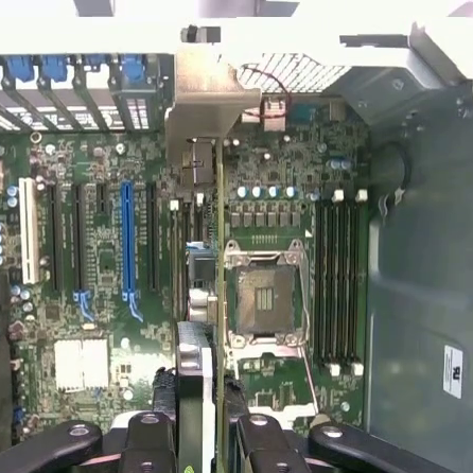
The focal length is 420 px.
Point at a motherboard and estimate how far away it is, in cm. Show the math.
Position in the image: (86, 211)
Opposite edges: (11, 291), (365, 263)
Apparent size = √((365 − 11)² + (291 − 263)²) = 355 px
Real size ≈ 30.4 cm
Depth = focal length × real size / apparent size = 420 × 30.4 / 355 = 36.0 cm
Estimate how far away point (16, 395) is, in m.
0.362
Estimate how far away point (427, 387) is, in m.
0.282
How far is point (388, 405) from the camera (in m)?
0.334
